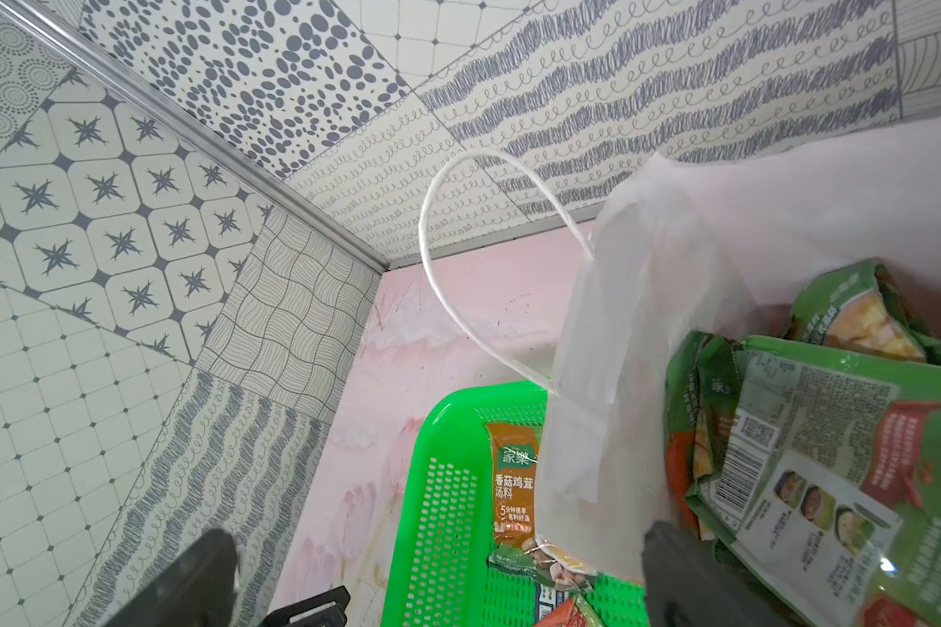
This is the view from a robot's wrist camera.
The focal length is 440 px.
Suppose someone nudged the packet at [880, 498] closer to the gripper. In the camera's view, would it shift right or left?

left

Would the bag at [936, 196] mostly fit inside a crop of the image's right half?

yes

If someone blew on the bag at [936, 196] from the side facing away from the middle of the photo, which way would it drift in the image, left or right?

left

Sliding the packet at [880, 498] straight sideways out of the frame, which way is the shorter trip, right or left?

right

